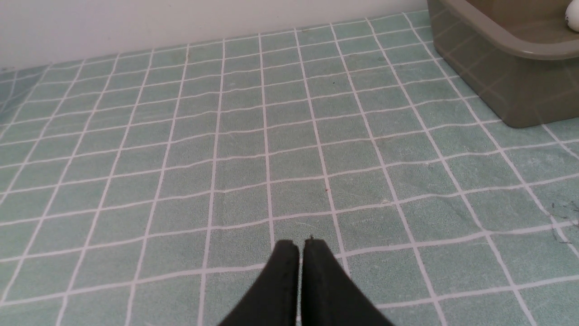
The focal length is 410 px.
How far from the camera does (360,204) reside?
0.306 m

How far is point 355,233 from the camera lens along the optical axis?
0.286m

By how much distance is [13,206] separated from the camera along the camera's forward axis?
34.4 centimetres

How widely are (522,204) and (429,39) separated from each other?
0.261 m

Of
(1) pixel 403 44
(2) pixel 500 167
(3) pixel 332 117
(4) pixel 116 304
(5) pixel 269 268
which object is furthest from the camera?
(1) pixel 403 44

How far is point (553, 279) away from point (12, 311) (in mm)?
342

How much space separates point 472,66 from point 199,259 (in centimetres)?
28.7

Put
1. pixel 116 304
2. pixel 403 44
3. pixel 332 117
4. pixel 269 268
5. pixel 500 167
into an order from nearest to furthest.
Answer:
pixel 269 268 < pixel 116 304 < pixel 500 167 < pixel 332 117 < pixel 403 44

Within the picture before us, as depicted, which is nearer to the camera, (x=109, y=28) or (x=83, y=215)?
(x=83, y=215)

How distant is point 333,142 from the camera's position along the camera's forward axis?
36.3 centimetres

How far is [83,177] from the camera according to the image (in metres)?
0.362

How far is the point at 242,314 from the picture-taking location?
78mm

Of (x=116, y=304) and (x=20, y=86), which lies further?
(x=20, y=86)

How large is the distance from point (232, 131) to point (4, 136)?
244 millimetres

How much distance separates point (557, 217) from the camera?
0.911 feet

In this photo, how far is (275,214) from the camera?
0.308 m

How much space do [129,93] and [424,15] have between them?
0.379m

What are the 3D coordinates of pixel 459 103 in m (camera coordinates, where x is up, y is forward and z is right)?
(0.061, 0.384, 0.157)

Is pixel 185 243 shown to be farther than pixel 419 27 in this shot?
No

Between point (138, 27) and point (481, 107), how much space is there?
1.382 feet

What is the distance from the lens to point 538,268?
25.2cm

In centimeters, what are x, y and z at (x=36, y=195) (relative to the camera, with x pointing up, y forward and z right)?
(-2.4, 35.1, -21.8)

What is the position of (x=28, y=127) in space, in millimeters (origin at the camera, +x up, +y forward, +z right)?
(43, 433, -278)
